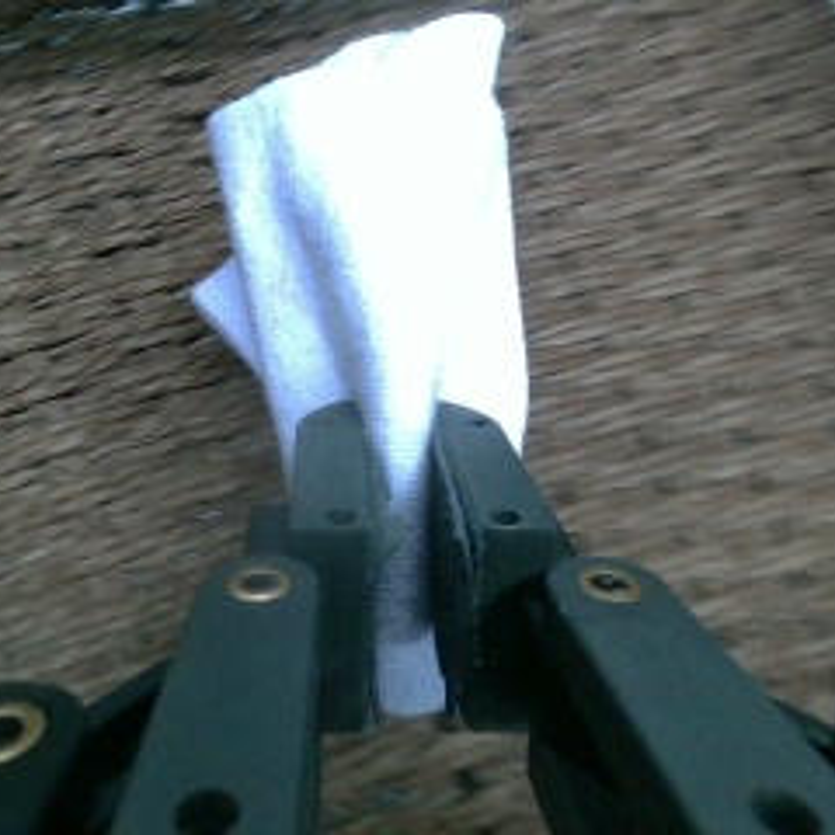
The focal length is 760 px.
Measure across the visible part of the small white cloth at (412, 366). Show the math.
True span ≈ 4.3 cm
Opposite edges: (261, 377), (524, 359)
Span in pixels = √((524 − 261)² + (377 − 359)²) = 264 px
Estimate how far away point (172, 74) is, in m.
0.17
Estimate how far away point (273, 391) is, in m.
0.12
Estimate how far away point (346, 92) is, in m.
0.11
